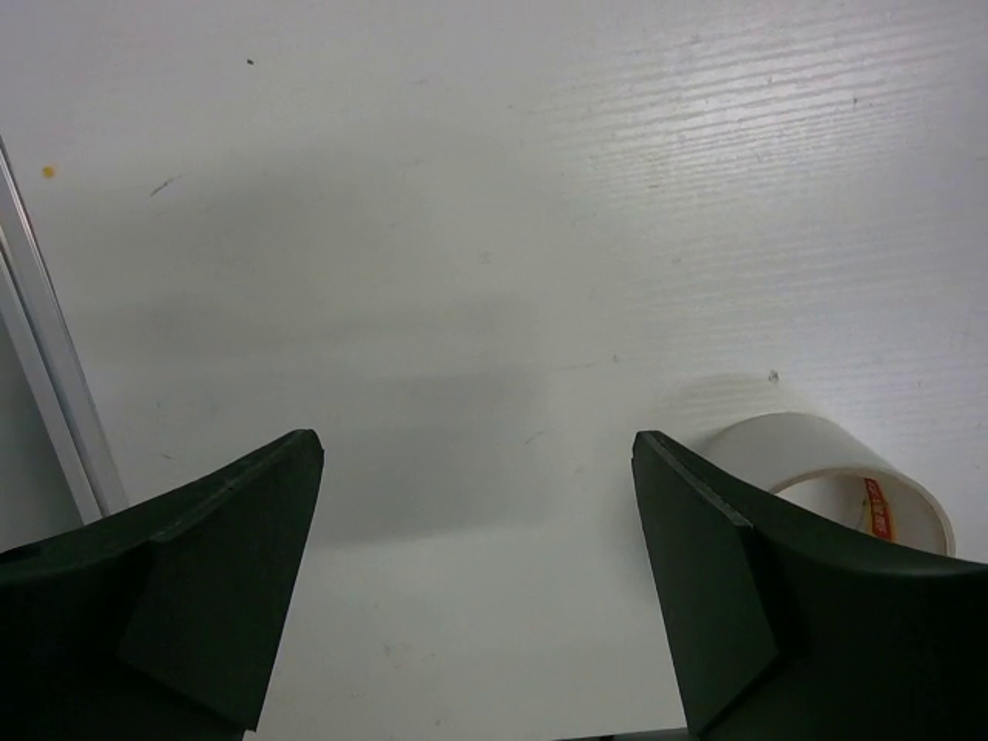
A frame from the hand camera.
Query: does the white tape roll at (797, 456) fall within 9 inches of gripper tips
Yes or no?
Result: Yes
